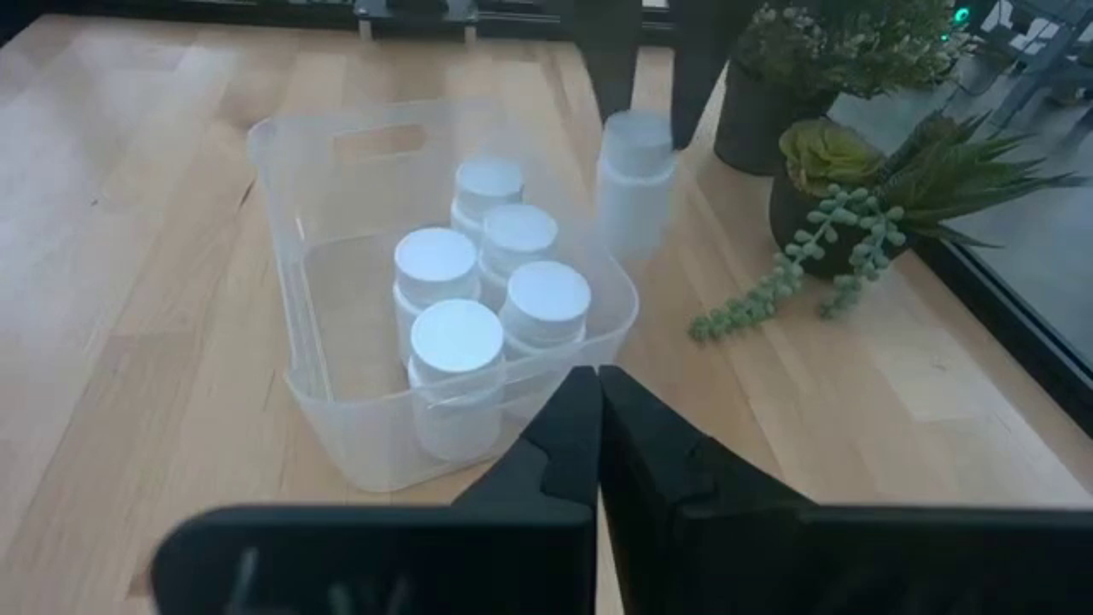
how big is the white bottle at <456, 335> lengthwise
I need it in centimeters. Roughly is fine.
roughly 7cm
